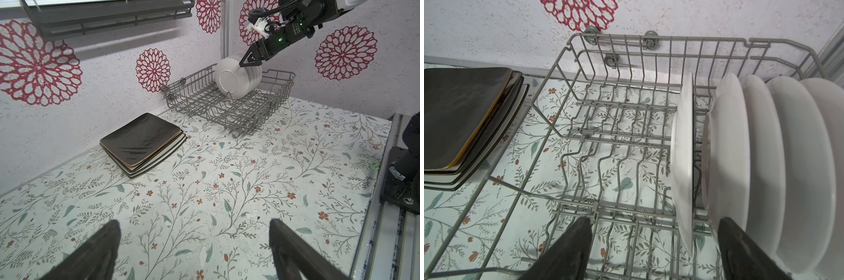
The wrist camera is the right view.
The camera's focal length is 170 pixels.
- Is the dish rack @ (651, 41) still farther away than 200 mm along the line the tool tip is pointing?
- yes
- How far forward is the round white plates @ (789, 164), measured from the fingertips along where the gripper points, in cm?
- 3.6 cm
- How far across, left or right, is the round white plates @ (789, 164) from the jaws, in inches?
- right: 3.8 in
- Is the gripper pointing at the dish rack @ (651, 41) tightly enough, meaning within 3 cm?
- no
